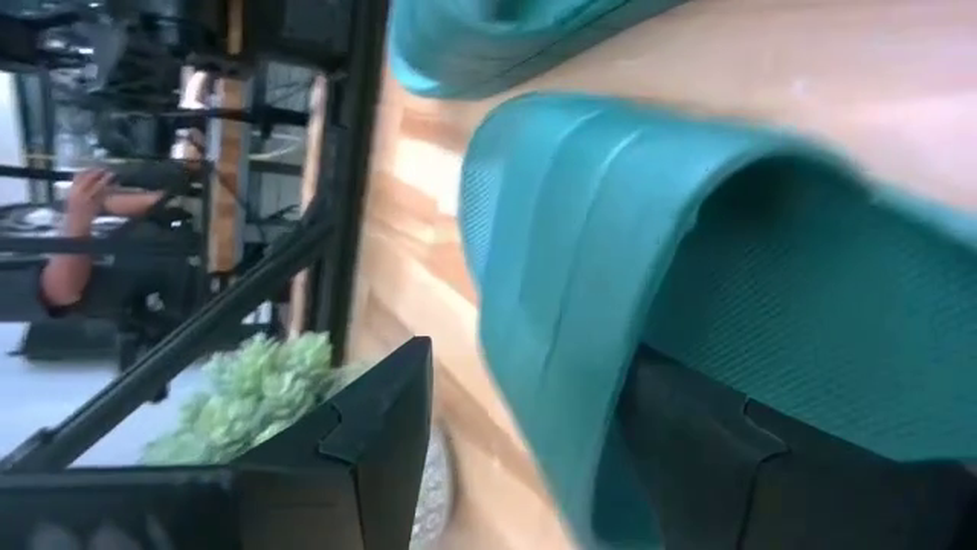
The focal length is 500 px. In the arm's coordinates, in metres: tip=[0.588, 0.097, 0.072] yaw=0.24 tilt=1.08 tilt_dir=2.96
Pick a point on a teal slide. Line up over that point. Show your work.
Teal slide: pixel (690, 216)
Where the gripper would land: (566, 350)
Gap right in the image ≈ 0.034 m
Gap up in the image ≈ 0.028 m
Image right, in the arm's axes = (cos(yaw), sin(yaw)) = (cos(0.24), sin(0.24)) = (0.971, 0.238)
Image up, in the arm's axes = (-sin(yaw), cos(yaw)) = (-0.238, 0.971)
Move = gap right × image right + gap up × image up = 0.034 × (0.971, 0.238) + 0.028 × (-0.238, 0.971) = (0.026, 0.035) m
Goal = tip + move = (0.588, 0.097) + (0.026, 0.035) = (0.614, 0.132) m
Length of the move = √(0.026² + 0.035²) = 0.044 m
Lined up to begin with (within 0.02 m)? 0.044 ≥ 0.02, so no
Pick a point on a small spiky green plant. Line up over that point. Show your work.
Small spiky green plant: pixel (277, 376)
Where the gripper would land: (566, 350)
Gap right in the image ≈ -0.141 m
Gap up in the image ≈ -0.027 m
Image right, in the arm's axes = (cos(yaw), sin(yaw)) = (cos(0.24), sin(0.24)) = (0.971, 0.238)
Image up, in the arm's axes = (-sin(yaw), cos(yaw)) = (-0.238, 0.971)
Move = gap right × image right + gap up × image up = -0.141 × (0.971, 0.238) + (-0.027) × (-0.238, 0.971) = (-0.130, -0.060) m
Goal = tip + move = (0.588, 0.097) + (-0.130, -0.060) = (0.458, 0.037) m
Length of the move = √((-0.130)² + (-0.060)²) = 0.143 m
Lined up to begin with (within 0.02 m)? 0.143 ≥ 0.02, so no
